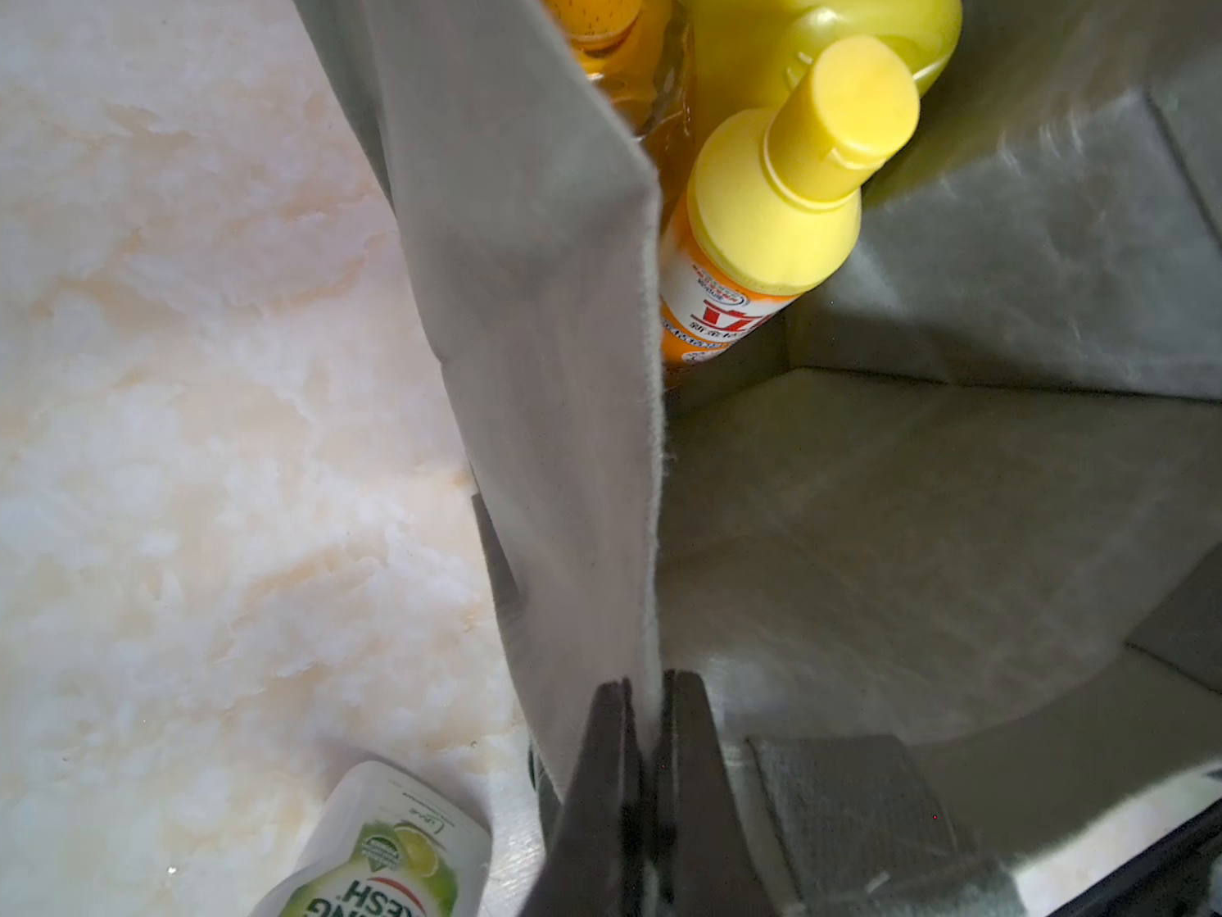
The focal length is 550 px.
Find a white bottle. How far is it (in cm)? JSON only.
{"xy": [393, 853], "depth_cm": 23.5}
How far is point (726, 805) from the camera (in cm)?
6.6
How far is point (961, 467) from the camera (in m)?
0.199
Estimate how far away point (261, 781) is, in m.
0.281
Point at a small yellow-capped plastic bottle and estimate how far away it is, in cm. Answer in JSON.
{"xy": [764, 225], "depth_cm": 15.0}
